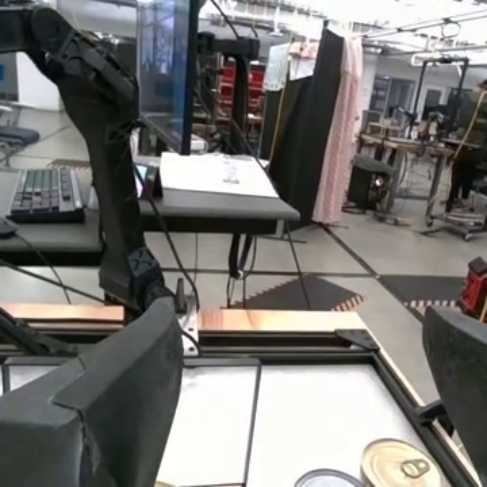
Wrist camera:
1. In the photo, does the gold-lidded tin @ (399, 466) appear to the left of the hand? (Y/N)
N
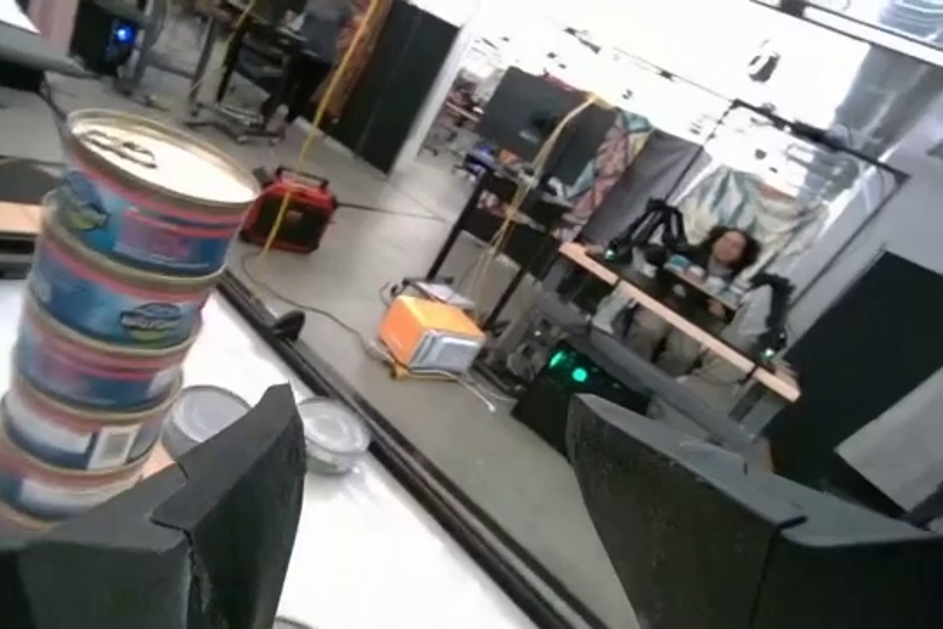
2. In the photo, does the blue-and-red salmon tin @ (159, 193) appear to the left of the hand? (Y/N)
Y
